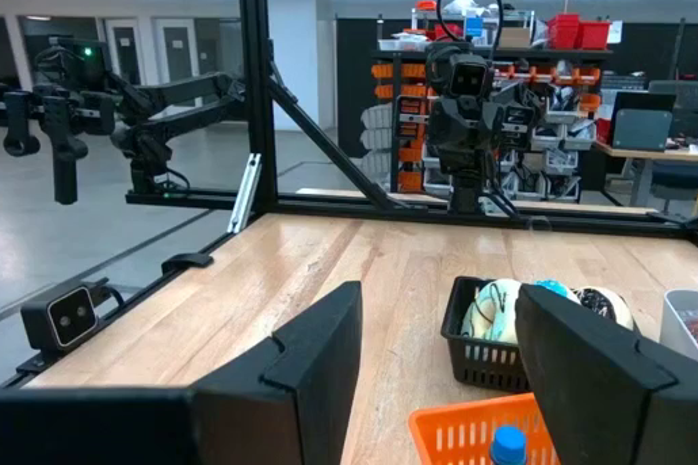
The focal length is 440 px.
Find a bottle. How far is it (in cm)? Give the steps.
Position in the image: (508, 438)
Edge pixels: (491, 445), (525, 445)
Apparent size = 525 - 491 = 34 px
Real size ≈ 1.7 cm
Depth = focal length · real size / apparent size = 440 · 1.7 / 34 = 22.0 cm
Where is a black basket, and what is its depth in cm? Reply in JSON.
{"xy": [488, 368], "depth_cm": 33.4}
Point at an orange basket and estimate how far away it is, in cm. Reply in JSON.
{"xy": [452, 429], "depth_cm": 25.1}
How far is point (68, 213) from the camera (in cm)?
314.1
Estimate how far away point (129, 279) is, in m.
2.23
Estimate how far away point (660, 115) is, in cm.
196.8
